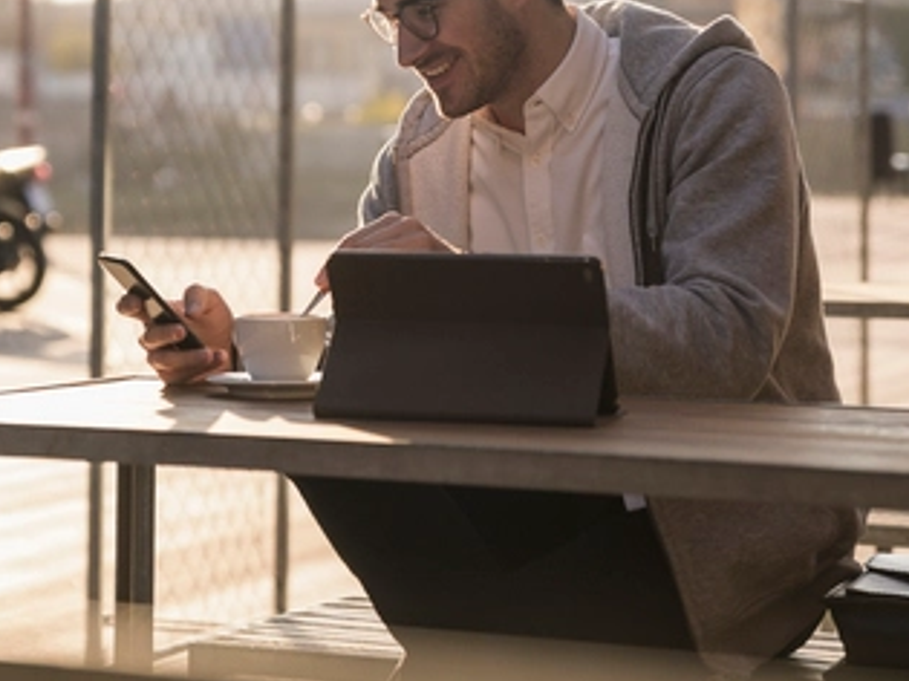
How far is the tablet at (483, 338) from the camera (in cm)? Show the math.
Edges: (329, 344), (613, 350)
Physical size ≈ 25.4 cm
Size in the image = √((613 - 329)² + (350 - 344)²) = 284 px
Focal length ≈ 3120 px
Distance from the camera = focal length × physical size / size in the image = 3120 × 25.4 / 284 = 279.0 cm
